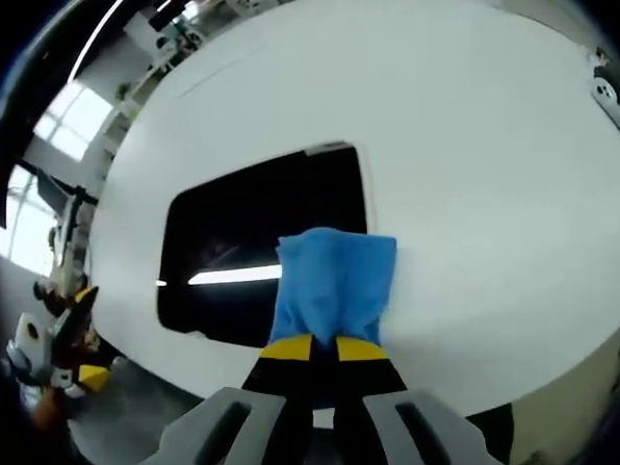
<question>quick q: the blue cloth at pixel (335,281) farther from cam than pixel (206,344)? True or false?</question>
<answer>False.</answer>
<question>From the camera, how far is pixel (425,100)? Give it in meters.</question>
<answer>About 0.161 m.</answer>
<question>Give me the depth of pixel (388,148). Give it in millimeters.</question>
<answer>About 160 mm.</answer>
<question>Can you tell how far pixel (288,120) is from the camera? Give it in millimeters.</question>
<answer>About 212 mm.</answer>
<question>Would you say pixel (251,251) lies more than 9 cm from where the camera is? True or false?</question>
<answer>True.</answer>
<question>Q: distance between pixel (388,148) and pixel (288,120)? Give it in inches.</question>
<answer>About 4.4 in.</answer>
